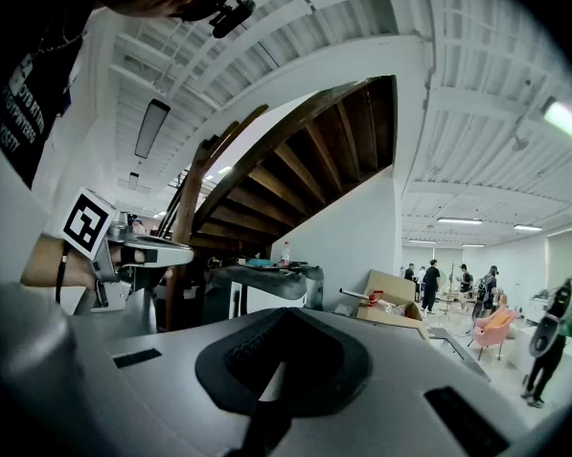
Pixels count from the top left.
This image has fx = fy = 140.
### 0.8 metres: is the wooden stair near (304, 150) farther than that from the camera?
Yes.

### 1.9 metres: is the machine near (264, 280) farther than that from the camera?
No.

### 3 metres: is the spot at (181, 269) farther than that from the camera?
No.

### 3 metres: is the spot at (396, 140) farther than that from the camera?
No.

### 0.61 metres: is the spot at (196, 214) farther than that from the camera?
Yes.

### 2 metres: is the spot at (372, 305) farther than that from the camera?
No.

